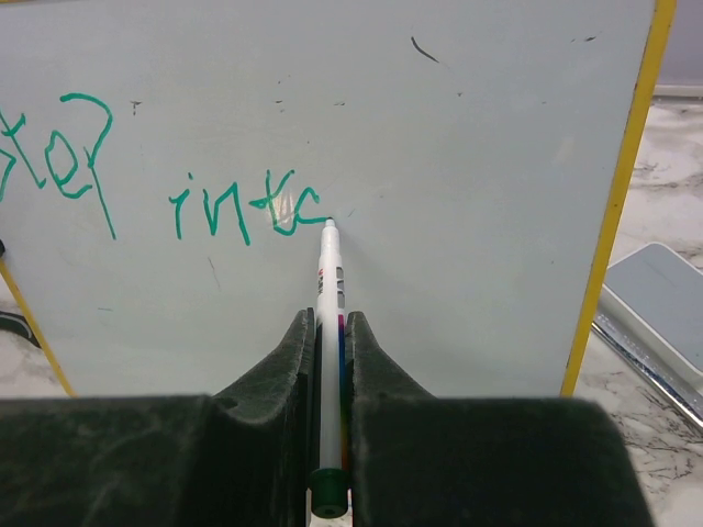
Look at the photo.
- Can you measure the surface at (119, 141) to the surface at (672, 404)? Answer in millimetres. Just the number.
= 381
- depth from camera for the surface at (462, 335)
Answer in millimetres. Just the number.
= 215
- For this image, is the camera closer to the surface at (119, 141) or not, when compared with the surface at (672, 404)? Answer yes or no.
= yes
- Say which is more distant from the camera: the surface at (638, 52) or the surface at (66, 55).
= surface at (66, 55)
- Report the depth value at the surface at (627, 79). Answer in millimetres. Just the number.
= 145
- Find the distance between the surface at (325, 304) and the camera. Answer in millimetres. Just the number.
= 150
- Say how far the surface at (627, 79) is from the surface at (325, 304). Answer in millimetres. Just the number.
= 129
